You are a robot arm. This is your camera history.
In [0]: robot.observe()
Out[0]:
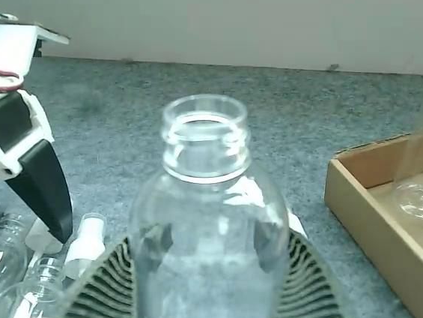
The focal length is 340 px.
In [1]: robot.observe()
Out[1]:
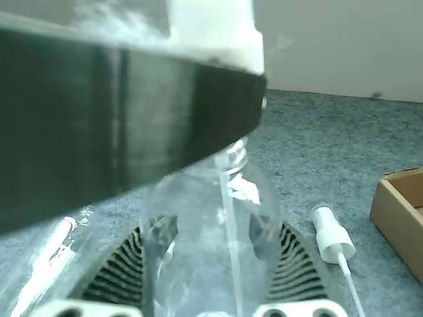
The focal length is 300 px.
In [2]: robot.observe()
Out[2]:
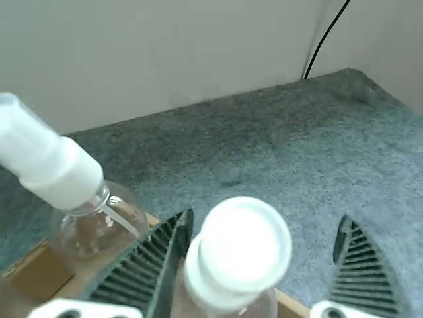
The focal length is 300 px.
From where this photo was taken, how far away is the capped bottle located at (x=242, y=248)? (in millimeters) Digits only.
58
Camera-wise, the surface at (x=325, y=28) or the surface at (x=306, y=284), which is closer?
surface at (x=306, y=284)
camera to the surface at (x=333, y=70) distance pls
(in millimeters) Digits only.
407
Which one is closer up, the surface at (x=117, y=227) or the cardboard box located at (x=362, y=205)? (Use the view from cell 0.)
cardboard box located at (x=362, y=205)
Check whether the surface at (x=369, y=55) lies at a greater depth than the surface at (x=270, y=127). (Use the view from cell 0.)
yes
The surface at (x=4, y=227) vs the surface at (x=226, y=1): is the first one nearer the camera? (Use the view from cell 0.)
yes
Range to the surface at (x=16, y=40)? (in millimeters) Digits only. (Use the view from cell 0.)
174
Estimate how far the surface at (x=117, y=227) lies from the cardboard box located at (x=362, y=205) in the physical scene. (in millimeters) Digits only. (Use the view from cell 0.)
165
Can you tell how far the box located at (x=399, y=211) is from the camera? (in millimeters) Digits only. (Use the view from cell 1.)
200
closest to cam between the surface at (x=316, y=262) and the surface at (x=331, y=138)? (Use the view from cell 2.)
surface at (x=316, y=262)
